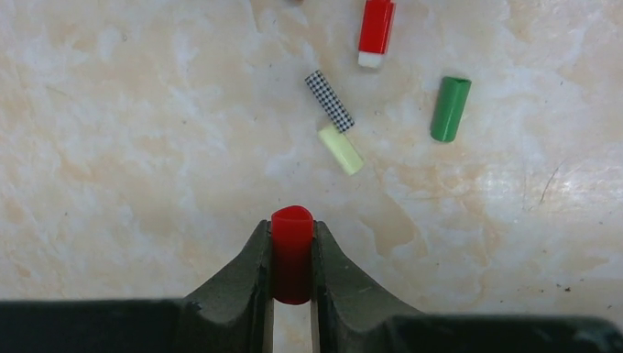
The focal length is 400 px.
Comparing how far the small red pen cap near 290,253 and the spot at 536,139 are from the camera, the nearer is the small red pen cap near 290,253.
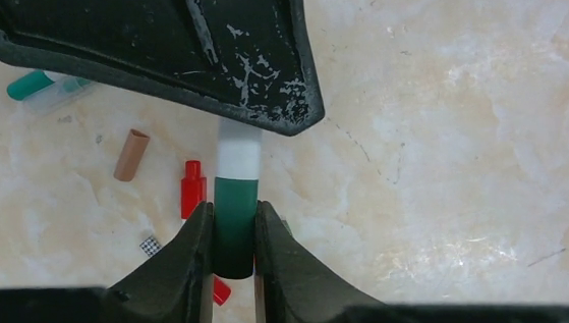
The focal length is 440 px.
Comparing how far the spot at 259,266 and the spot at 88,166 are from the camera, the nearer is the spot at 259,266.
